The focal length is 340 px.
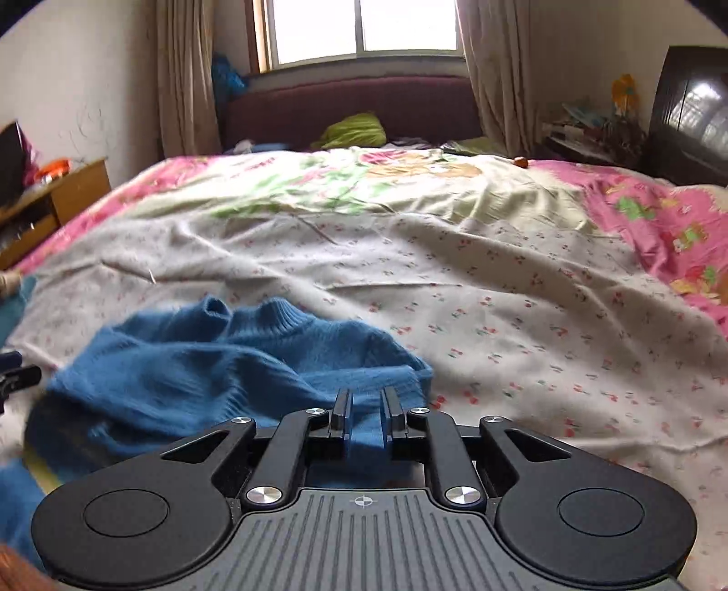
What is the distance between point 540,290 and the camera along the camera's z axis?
326mm

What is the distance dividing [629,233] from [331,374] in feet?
1.766

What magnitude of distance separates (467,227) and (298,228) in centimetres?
24.8

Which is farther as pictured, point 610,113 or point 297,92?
point 297,92

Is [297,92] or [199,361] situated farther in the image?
[297,92]

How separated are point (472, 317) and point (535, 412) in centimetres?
11.7

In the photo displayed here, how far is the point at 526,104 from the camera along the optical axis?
1.373m

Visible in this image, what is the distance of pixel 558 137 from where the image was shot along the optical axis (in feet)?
4.243

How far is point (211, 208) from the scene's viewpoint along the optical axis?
604 millimetres

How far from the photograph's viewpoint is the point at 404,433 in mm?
95

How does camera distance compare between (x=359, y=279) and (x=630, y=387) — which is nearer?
(x=630, y=387)

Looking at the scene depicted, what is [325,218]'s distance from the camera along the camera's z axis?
0.503 m

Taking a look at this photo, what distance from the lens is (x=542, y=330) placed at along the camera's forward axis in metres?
0.289

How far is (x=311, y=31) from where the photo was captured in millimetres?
1718

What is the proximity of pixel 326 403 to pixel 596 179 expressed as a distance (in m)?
0.823

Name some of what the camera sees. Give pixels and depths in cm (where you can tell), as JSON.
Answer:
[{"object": "dark headboard", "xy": [692, 118]}, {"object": "sweater", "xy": [205, 378], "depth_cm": 23.1}]

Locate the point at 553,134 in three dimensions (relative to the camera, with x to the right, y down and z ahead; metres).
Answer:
(0.926, -0.885, 1.315)

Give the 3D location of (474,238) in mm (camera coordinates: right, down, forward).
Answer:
(131, -91, 386)
